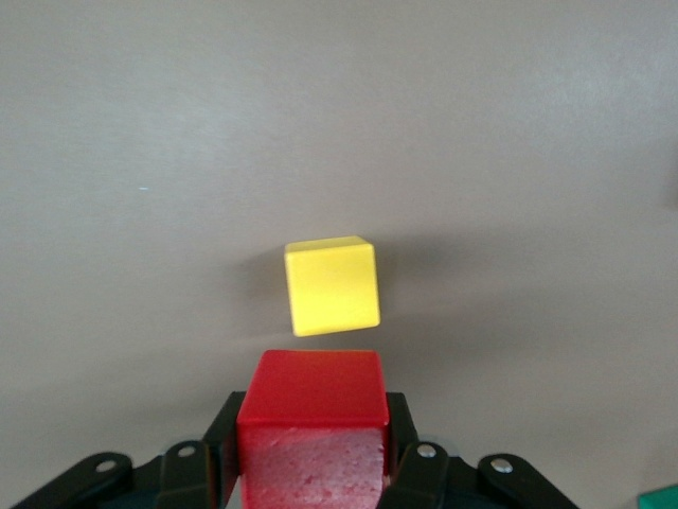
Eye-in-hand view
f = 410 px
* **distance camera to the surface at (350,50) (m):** 0.260
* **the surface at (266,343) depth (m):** 0.285
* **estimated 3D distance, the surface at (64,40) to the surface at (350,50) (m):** 0.170
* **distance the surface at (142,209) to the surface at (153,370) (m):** 0.109
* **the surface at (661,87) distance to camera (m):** 0.289
